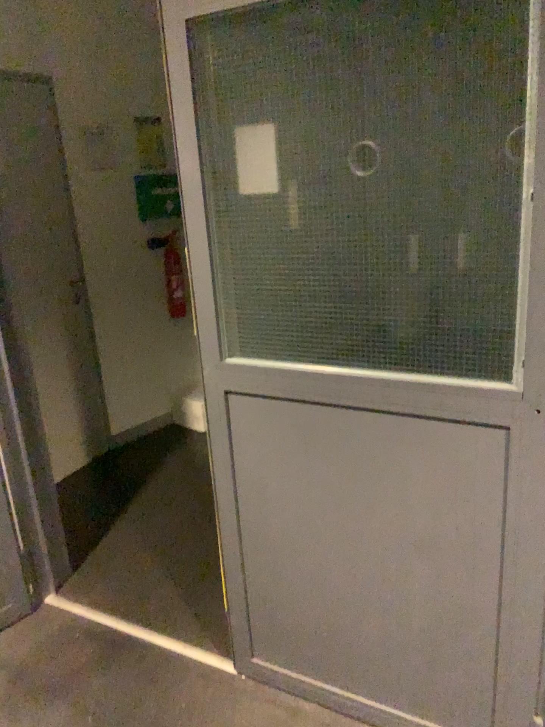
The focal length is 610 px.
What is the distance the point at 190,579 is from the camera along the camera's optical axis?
94.1 inches

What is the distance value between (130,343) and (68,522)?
141 centimetres

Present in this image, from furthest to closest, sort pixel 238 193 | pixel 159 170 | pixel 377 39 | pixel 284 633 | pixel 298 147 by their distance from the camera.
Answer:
1. pixel 159 170
2. pixel 284 633
3. pixel 238 193
4. pixel 298 147
5. pixel 377 39

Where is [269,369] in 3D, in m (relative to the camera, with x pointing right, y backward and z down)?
(0.00, -1.51, 0.03)

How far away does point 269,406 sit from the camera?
1.54 metres

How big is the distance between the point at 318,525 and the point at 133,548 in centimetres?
134

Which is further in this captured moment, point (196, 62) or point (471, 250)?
point (196, 62)

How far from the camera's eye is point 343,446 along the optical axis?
1475mm

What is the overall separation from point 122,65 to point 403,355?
2760 mm

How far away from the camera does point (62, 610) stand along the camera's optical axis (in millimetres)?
2254

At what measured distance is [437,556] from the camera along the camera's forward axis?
144 cm

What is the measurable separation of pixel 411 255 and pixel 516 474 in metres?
0.51

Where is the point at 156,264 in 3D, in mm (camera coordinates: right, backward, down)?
(-710, -3740, -563)

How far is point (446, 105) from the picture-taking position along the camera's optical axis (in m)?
1.17

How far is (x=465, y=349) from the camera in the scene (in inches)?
50.7

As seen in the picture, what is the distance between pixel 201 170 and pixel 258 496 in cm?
86

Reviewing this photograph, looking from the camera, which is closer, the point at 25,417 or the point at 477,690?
the point at 477,690

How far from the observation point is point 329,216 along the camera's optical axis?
134cm

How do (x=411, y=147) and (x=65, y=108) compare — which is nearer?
(x=411, y=147)

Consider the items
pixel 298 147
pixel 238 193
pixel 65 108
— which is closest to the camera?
pixel 298 147

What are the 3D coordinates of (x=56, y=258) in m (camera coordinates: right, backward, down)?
(-1.12, -3.17, -0.51)

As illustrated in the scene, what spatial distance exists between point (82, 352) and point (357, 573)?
2.30m

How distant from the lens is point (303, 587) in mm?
1664
